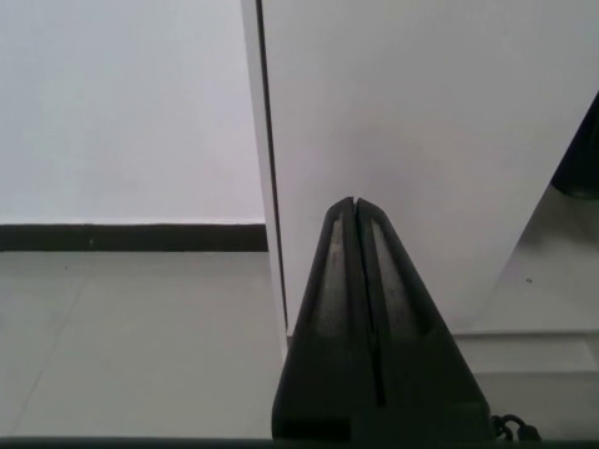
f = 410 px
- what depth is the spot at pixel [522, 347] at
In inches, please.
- 24.2 inches, roughly.
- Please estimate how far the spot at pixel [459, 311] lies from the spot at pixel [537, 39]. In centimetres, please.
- It's about 31.2 centimetres.
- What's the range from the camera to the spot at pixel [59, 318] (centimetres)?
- Looks like 70.6 centimetres.
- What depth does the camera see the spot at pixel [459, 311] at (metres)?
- Estimated at 0.468 metres.
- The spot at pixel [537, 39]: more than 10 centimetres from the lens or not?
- yep
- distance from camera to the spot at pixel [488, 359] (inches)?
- The depth is 23.8 inches.
